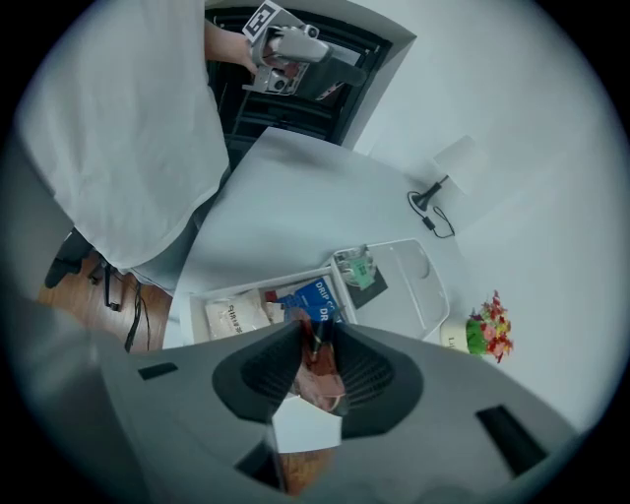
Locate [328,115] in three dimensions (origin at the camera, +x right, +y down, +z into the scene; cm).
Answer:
(11.6, -128.9, 113.8)

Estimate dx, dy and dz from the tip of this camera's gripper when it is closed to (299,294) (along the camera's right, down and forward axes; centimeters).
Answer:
(-2.0, 2.2, 13.1)

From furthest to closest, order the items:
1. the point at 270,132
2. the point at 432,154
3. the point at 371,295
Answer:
the point at 432,154, the point at 270,132, the point at 371,295

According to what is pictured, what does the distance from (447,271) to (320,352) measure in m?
0.617

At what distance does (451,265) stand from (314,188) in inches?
24.36

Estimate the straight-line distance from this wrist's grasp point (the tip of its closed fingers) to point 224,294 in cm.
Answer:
16.3

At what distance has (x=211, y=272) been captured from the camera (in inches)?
9.16

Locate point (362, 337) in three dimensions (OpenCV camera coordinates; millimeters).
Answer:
(27, 51, 76)

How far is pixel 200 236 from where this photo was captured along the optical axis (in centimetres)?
25.3

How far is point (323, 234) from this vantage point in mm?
347

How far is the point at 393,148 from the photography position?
2.058ft

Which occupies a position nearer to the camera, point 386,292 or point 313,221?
point 386,292

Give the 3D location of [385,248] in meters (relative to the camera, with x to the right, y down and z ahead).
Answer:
(0.137, -0.002, 0.277)

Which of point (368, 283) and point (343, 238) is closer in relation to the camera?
point (368, 283)

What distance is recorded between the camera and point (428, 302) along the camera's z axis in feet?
0.810

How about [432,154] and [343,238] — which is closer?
[343,238]

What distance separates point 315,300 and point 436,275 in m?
0.286

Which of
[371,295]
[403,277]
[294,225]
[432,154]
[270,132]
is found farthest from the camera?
[432,154]

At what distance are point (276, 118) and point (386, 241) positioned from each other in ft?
4.485

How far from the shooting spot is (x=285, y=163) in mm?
437

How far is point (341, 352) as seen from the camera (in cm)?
9.2

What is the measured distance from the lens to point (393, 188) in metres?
0.589

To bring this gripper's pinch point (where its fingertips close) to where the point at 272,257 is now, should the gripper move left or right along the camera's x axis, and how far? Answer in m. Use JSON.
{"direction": "left", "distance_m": 0.079}

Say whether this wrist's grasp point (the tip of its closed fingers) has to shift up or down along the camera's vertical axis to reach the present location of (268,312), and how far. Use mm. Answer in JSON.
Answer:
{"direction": "down", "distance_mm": 44}

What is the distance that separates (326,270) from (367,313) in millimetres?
93

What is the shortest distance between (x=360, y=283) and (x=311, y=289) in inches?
3.21

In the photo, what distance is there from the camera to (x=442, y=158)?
0.413m
